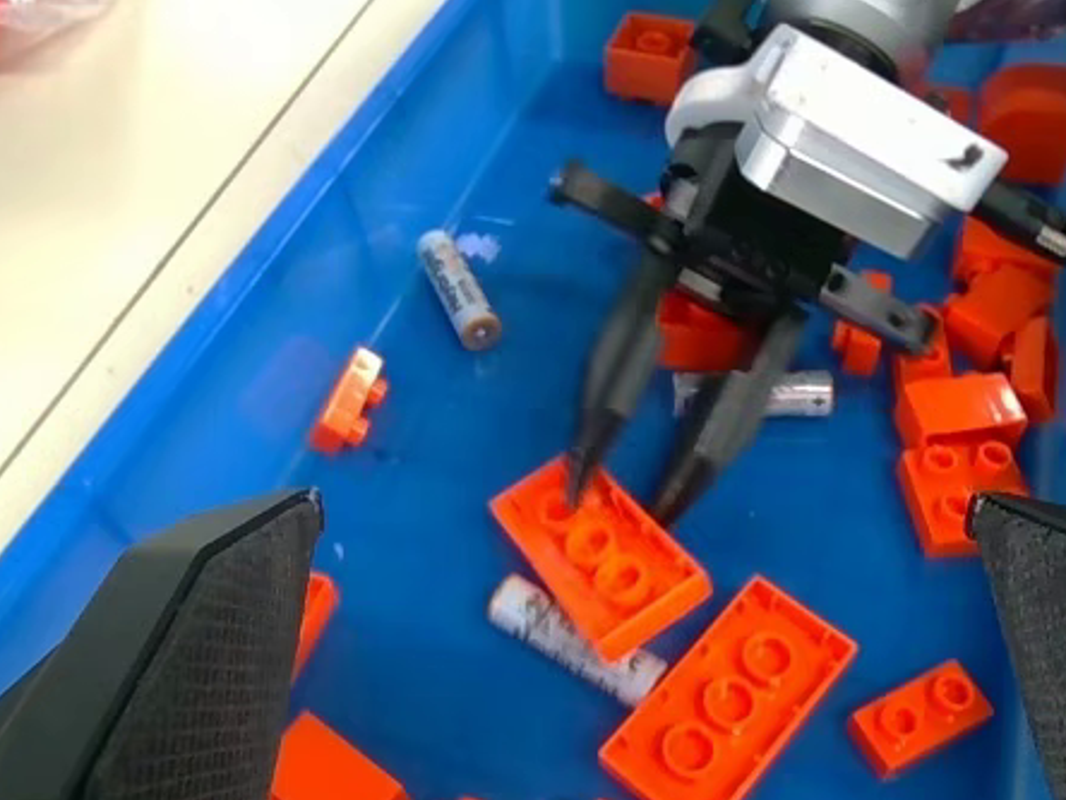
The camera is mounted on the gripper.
Ignore everything else; how wide is the orange brick? [centimeters]
=> ~3.2 centimeters
